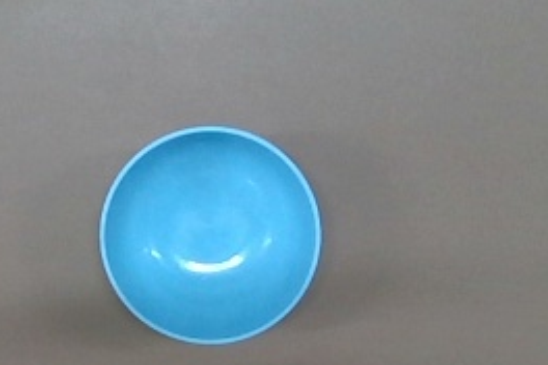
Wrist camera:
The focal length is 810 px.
The estimated width of the blue bowl at 208,220 is 5.3in.
The distance from the camera to the blue bowl at 208,220 is 20.8in.
